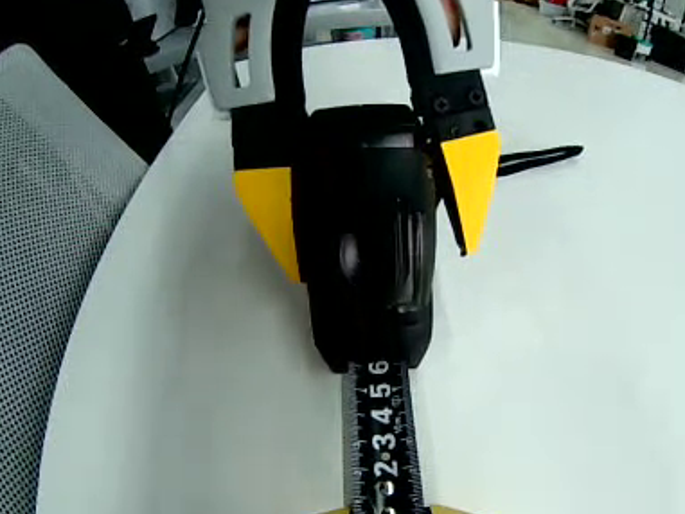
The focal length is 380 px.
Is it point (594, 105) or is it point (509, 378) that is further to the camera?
point (594, 105)

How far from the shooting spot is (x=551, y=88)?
33.0cm

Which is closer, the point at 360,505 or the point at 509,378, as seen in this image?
the point at 360,505

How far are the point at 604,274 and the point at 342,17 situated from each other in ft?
2.995

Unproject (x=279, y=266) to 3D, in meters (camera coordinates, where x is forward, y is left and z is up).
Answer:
(0.192, 0.032, -0.004)

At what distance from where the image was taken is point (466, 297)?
0.540 feet

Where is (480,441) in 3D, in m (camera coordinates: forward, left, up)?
(0.120, -0.050, -0.066)

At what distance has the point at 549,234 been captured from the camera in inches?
7.33

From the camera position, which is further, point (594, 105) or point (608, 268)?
point (594, 105)

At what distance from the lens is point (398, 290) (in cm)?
11.6

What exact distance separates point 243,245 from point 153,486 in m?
0.131

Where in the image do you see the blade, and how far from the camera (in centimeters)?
[382, 448], 11.3 centimeters

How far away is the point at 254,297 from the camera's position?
0.181 metres

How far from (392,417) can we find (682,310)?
0.556ft

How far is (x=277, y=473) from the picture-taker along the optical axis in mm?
123

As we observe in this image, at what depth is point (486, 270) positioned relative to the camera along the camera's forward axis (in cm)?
17.4

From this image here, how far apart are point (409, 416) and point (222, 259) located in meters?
0.132

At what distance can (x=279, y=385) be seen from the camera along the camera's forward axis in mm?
148
